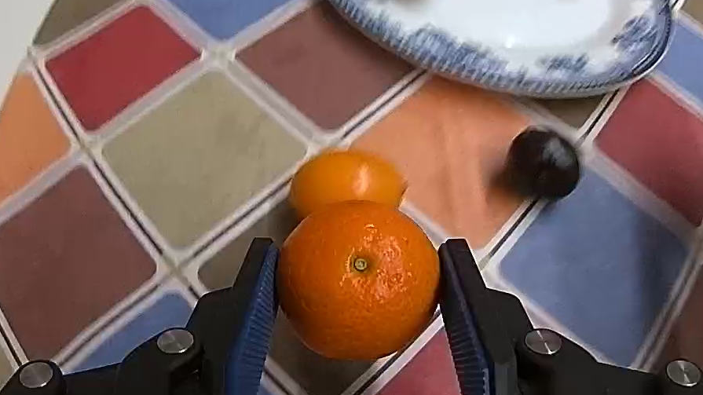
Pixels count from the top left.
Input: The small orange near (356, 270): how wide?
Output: 3.6 cm
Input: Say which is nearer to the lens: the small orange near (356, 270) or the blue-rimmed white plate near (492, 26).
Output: The small orange
